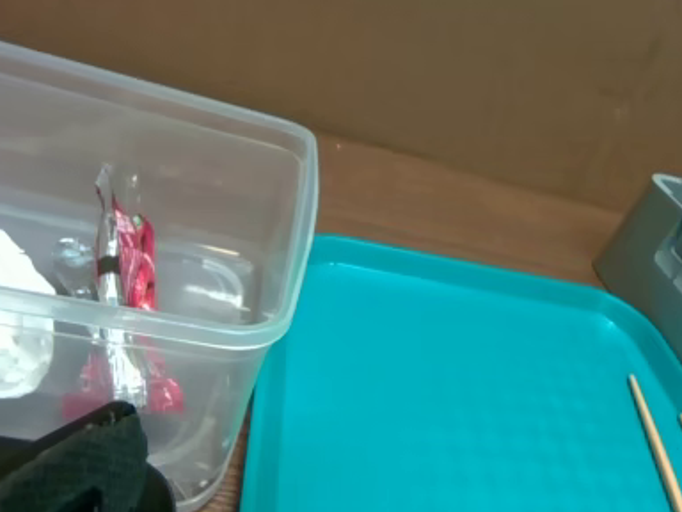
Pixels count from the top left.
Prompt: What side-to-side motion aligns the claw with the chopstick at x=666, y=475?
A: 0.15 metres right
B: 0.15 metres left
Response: A: 0.15 metres right

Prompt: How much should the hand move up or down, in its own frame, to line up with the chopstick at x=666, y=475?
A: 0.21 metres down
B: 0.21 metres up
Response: A: 0.21 metres down

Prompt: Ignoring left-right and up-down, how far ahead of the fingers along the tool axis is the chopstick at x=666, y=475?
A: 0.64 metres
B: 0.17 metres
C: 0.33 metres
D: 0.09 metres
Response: B: 0.17 metres

